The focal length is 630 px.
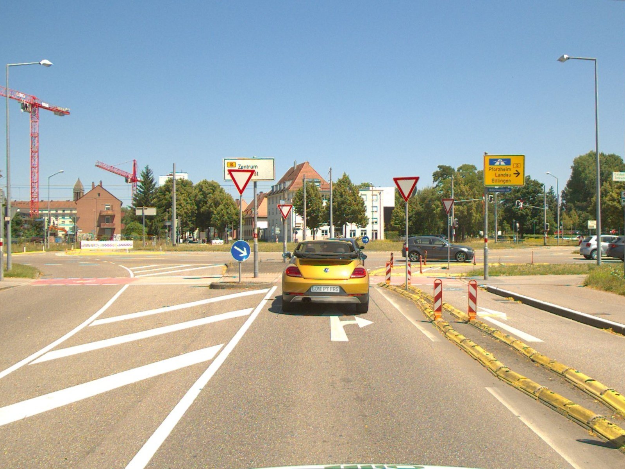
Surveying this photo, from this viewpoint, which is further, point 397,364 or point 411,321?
point 411,321

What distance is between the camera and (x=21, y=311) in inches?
576

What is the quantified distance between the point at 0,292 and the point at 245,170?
8760mm

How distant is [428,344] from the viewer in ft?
30.3

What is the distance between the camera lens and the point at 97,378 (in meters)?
7.05

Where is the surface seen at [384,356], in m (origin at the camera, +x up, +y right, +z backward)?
(-1.51, 0.94, -8.18)

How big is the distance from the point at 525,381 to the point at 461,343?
8.61 ft

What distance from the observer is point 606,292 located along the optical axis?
621 inches

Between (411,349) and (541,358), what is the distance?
173cm

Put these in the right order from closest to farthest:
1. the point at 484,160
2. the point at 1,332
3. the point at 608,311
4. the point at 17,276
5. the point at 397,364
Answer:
the point at 397,364
the point at 1,332
the point at 608,311
the point at 484,160
the point at 17,276

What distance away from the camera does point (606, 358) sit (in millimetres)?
8116

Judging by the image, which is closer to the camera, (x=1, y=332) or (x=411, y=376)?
(x=411, y=376)

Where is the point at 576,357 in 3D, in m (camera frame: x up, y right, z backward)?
(-1.55, 3.50, -8.22)

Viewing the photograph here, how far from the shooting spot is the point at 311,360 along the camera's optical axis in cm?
795

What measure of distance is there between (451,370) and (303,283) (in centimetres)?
519

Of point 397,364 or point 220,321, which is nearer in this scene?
point 397,364

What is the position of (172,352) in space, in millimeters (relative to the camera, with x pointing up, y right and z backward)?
(-1490, -1850, -8445)

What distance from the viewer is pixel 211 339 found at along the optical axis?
9.50m

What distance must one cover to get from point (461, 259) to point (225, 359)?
2926 centimetres

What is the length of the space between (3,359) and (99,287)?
12553 millimetres

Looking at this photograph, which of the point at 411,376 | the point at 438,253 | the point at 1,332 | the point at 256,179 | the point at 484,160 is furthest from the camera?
the point at 438,253

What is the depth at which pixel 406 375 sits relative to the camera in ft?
23.2

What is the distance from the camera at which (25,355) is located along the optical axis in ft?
28.6
